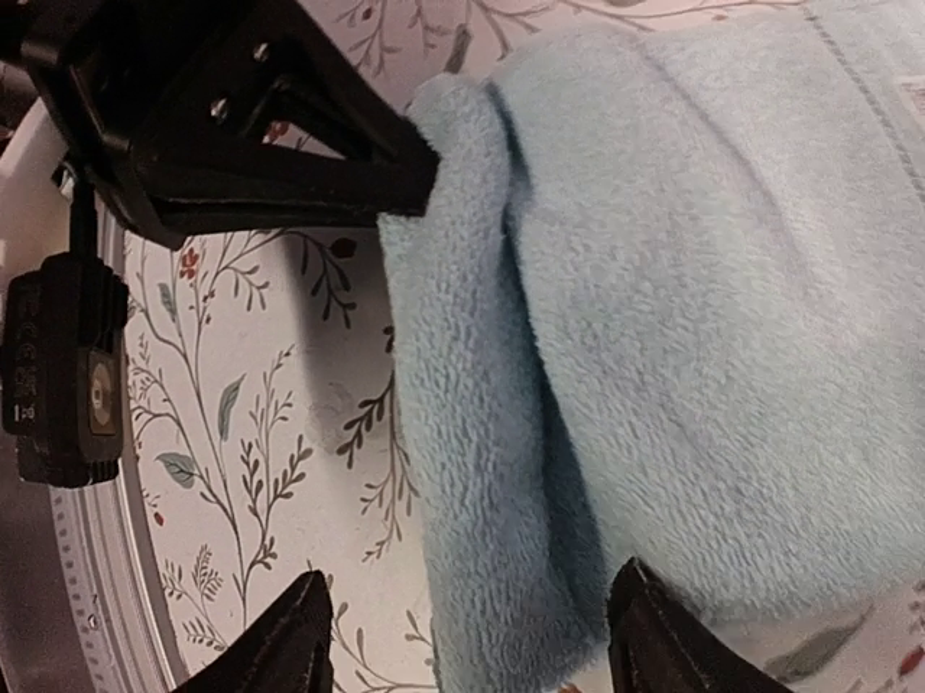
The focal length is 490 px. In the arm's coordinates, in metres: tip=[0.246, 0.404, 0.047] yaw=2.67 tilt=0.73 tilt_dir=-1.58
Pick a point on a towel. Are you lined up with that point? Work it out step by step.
Towel: pixel (656, 282)
Going straight down, the gripper lands at: (483, 586)
Gap right in the picture: about 0.041 m
Gap up in the picture: about 0.067 m
Picture right, in the arm's axes = (cos(yaw), sin(yaw)) = (cos(2.67), sin(2.67)) = (-0.891, 0.454)
Picture up, in the arm's axes = (-sin(yaw), cos(yaw)) = (-0.454, -0.891)
Move = gap right * picture right + gap up * picture up = 0.041 * (-0.891, 0.454) + 0.067 * (-0.454, -0.891) = (-0.067, -0.041) m
Goal = tip + move = (0.246, 0.404) + (-0.067, -0.041) = (0.179, 0.363) m
Length of the move = sqrt((-0.067)^2 + (-0.041)^2) = 0.079 m
Lined up (within 0.02 m)? 0.079 >= 0.02, so no
